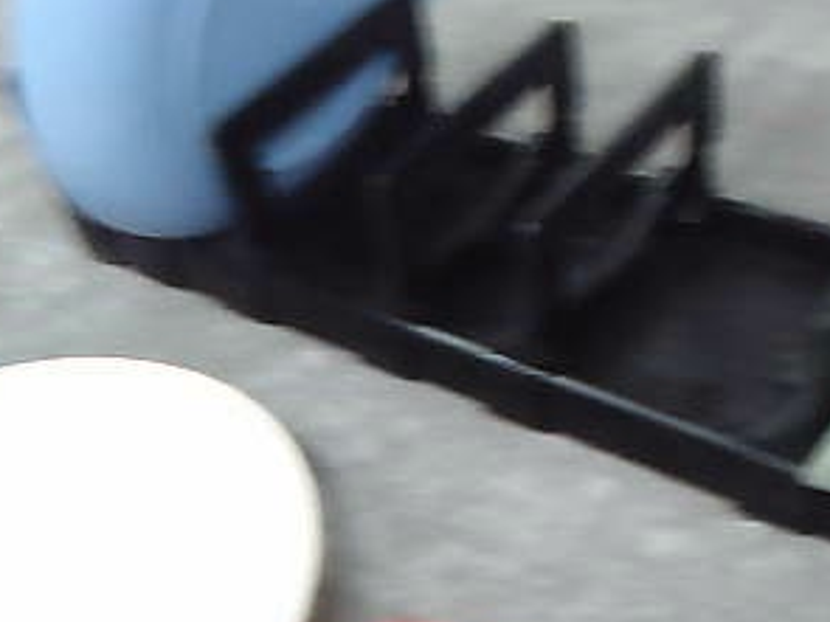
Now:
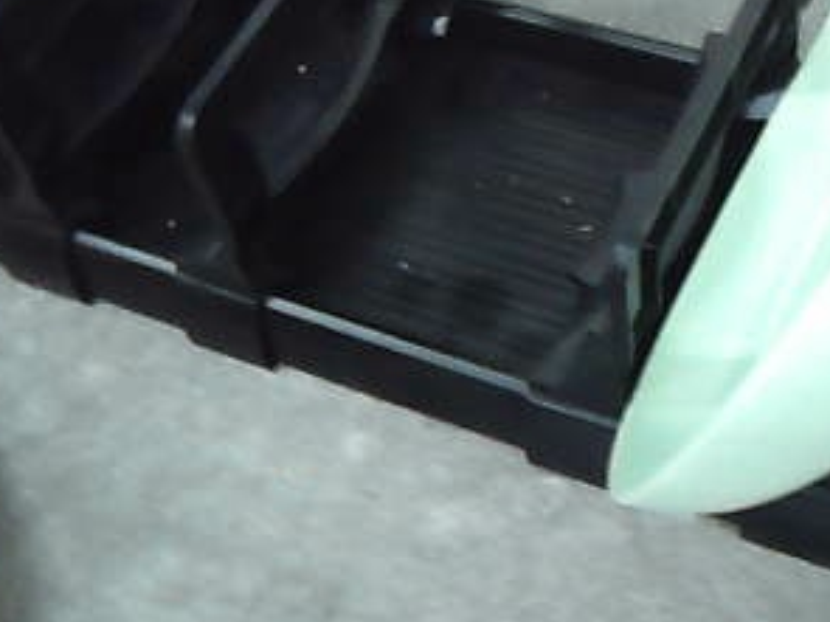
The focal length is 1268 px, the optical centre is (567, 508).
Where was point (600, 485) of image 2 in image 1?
[790, 526]
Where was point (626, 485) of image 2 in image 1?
[821, 468]
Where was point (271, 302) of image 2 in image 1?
[554, 377]
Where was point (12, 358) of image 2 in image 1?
[351, 411]
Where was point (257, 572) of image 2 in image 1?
[517, 565]
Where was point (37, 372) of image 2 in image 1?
[368, 422]
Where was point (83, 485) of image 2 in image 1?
[393, 497]
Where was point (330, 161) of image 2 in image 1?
[605, 295]
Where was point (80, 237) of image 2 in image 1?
[419, 327]
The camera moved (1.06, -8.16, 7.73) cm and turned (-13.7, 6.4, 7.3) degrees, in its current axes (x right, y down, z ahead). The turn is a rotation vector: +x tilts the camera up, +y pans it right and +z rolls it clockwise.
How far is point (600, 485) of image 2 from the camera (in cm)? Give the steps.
Same point in image 1: (790, 526)
Lens distortion: small
Corrected for the turn = (790, 526) rotated by (13.7, -6.4, -7.3) degrees = (631, 200)
Disparity in y = 200 - 485 = -285 px
Pixels from centre = 200 - 508 = -308 px
Depth = (focal length × move down - pixels from centre × move ahead) / disparity = (1268 × (-8.16) - (-308) × 7.73) / (-285) = (-10346.88 - (-2380.84)) / (-285) = -7966.04 / (-285) = 28.0 cm
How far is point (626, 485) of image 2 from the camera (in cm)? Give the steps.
Same point in image 1: (821, 468)
Lens distortion: small
Corrected for the turn = (821, 468) rotated by (13.7, -6.4, -7.3) degrees = (656, 136)
Disparity in y = 136 - 485 = -349 px
Pixels from centre = 136 - 508 = -372 px
Depth = (focal length × move down - pixels from centre × move ahead) / disparity = (1268 × (-8.16) - (-372) × 7.73) / (-349) = (-10346.88 - (-2875.56)) / (-349) = -7471.32 / (-349) = 21.4 cm
